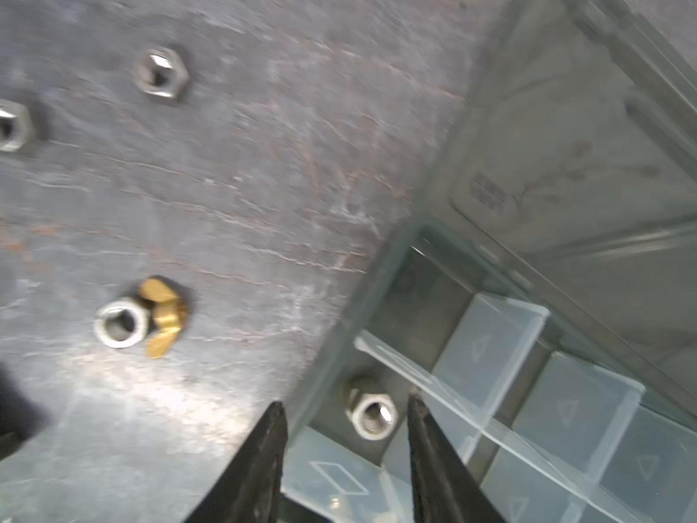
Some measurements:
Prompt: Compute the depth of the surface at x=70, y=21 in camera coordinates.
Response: 15 centimeters.

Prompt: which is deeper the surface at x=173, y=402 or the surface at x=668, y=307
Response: The surface at x=668, y=307.

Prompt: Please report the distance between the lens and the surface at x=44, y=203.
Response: 15 centimeters.

